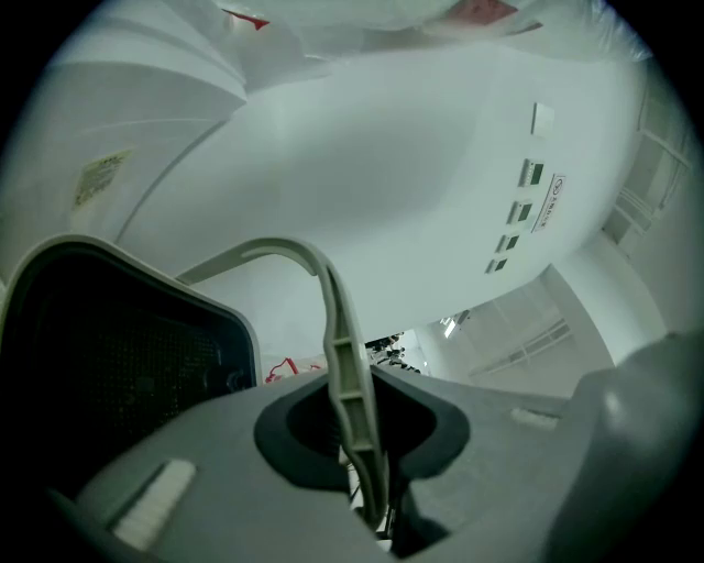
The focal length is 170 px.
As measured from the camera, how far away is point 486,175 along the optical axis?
11.15 inches

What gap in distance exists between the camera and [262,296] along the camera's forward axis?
0.46m

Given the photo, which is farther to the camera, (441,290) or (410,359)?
(410,359)

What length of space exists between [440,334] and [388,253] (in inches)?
209.03

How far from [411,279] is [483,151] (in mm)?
406

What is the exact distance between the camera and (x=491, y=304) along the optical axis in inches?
115.74

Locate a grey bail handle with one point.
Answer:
[339,331]

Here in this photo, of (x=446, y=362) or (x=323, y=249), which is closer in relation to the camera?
(x=323, y=249)

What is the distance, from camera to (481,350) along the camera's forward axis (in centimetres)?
350.4

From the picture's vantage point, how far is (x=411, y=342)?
15.319ft

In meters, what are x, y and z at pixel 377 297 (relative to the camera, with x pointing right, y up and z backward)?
(0.080, -0.052, -0.575)

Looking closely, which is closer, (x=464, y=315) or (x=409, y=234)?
(x=409, y=234)

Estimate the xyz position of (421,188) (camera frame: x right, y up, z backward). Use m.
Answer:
(0.137, 0.194, -0.302)

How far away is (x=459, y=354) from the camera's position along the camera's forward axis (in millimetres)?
4323

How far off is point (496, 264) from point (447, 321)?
4460mm

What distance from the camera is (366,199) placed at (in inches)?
12.05

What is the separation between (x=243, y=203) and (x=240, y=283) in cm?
23.5

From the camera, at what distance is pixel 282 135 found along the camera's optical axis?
19.4 cm
